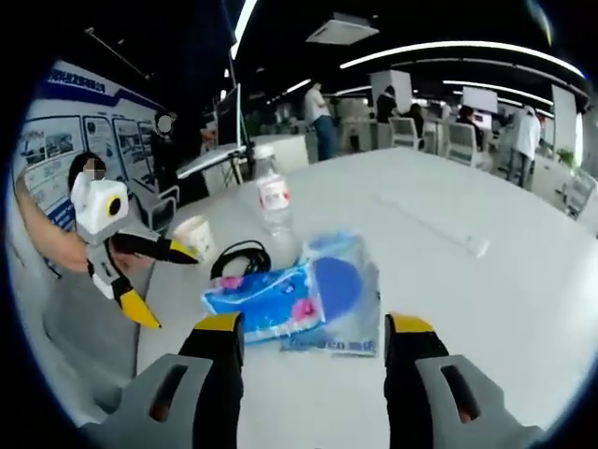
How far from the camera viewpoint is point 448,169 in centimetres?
62.8

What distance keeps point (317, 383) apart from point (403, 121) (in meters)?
3.181

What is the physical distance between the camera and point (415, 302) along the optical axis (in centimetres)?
21.7

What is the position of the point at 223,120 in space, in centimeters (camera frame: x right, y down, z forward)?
(-38.1, -47.5, 71.5)

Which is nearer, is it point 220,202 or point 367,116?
point 220,202

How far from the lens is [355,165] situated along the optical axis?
0.762 meters

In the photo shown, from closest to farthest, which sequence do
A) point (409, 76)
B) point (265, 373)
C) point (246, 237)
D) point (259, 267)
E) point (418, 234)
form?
point (265, 373)
point (259, 267)
point (418, 234)
point (246, 237)
point (409, 76)

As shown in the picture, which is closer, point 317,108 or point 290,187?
point 290,187

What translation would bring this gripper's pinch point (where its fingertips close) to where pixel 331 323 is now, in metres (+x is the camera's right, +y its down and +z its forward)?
(0.012, 0.054, 0.081)

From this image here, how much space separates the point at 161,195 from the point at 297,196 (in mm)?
1877

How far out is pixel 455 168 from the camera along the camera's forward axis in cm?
63.0

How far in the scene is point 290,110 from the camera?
4581 mm

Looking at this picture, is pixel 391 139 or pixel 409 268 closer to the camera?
pixel 409 268

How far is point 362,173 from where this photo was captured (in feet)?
2.161

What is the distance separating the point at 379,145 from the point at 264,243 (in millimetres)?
3732

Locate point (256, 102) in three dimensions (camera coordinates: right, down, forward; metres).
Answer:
(-1.365, -3.180, 4.130)

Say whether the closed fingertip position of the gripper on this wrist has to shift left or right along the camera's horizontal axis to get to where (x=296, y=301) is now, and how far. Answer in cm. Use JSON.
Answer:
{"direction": "left", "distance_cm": 2.7}

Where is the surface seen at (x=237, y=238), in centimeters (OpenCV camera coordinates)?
(-15.9, 2.1, 41.2)

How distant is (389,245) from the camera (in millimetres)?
321

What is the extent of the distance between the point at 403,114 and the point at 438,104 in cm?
105.7

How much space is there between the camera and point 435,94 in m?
2.522

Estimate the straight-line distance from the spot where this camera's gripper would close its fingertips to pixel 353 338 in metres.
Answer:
0.092

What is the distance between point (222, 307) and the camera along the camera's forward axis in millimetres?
206

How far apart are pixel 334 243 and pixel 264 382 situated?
23.1 cm

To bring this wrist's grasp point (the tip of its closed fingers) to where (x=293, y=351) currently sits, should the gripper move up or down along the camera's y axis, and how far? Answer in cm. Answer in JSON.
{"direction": "down", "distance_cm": 6.3}

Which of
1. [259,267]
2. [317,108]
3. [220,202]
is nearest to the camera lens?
[259,267]

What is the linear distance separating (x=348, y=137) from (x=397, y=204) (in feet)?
15.707
